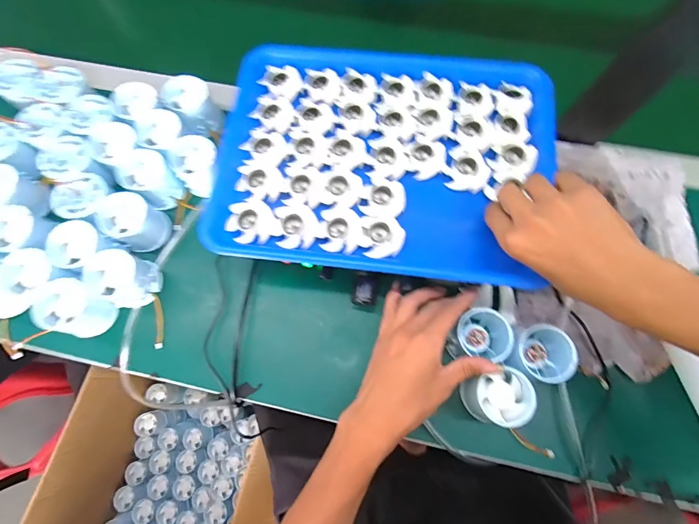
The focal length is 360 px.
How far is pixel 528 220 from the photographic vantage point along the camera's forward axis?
0.28 metres

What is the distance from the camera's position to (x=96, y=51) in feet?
2.91

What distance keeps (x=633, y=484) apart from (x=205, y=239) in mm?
477

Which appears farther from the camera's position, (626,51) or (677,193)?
(677,193)

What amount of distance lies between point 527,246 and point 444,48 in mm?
519

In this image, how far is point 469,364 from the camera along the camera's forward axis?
325mm

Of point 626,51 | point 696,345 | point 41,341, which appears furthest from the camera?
point 41,341

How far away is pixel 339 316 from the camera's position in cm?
40.7

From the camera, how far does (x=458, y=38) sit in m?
0.62

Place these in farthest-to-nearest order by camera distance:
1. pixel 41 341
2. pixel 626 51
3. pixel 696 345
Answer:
1. pixel 41 341
2. pixel 626 51
3. pixel 696 345

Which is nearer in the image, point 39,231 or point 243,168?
point 243,168

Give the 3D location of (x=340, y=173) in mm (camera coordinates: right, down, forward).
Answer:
(-9, -89, 361)

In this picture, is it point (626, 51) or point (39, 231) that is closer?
point (626, 51)

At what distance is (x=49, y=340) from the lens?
407mm

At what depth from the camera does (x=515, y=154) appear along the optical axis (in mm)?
371

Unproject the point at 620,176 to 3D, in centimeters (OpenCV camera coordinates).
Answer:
(33.0, -10.4, 43.9)

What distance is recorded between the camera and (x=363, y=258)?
1.109 ft

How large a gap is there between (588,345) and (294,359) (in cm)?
31.6

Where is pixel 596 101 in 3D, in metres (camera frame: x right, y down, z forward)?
(0.270, -0.175, 0.393)

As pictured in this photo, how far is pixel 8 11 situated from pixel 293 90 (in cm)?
77.9

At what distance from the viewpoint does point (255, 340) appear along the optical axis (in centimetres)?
39.7

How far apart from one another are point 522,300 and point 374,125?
0.25 m

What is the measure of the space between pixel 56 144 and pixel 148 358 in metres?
0.28
